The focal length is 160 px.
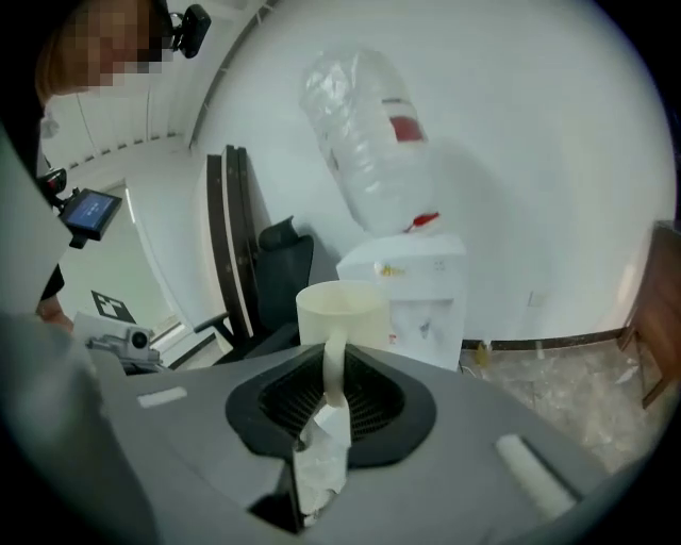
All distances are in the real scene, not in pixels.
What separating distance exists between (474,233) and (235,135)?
6.069 feet

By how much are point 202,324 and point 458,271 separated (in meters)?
1.120

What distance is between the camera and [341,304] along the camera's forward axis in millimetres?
140

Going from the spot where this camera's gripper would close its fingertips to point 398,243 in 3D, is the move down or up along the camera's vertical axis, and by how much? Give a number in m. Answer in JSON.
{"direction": "up", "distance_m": 0.112}

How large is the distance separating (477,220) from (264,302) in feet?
4.008

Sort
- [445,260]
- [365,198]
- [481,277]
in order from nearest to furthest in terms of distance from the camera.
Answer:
[445,260], [365,198], [481,277]

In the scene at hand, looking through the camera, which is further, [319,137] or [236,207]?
[236,207]

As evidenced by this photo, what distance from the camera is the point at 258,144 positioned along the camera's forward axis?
94.7cm

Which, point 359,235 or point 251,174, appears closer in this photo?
point 359,235

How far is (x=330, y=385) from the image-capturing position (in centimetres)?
9.8

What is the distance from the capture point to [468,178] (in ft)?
1.533

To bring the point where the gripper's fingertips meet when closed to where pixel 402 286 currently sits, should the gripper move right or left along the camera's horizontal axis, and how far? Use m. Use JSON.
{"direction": "right", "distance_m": 0.143}

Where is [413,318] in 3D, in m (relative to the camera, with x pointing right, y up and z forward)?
(0.194, -0.130, 0.385)

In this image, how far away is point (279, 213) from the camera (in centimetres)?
111.3

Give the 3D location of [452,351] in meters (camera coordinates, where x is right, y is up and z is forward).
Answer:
(0.302, -0.220, 0.346)

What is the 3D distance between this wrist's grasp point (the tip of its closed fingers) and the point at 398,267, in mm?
252

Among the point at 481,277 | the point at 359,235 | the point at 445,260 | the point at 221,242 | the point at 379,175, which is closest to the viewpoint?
the point at 445,260

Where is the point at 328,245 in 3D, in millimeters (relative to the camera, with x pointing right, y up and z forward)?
(-66, 148, 1001)

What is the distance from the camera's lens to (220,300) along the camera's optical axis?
101.5 centimetres

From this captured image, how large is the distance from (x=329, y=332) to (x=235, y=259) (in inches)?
44.23

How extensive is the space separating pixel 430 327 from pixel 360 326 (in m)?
0.362

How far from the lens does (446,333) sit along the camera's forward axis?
0.343m

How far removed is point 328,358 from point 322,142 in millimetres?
455

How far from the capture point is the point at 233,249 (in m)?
0.977

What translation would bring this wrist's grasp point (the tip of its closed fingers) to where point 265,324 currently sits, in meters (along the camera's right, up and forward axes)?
(-0.480, -0.315, 0.878)

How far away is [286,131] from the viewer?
0.791m

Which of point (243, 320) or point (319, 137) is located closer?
point (319, 137)
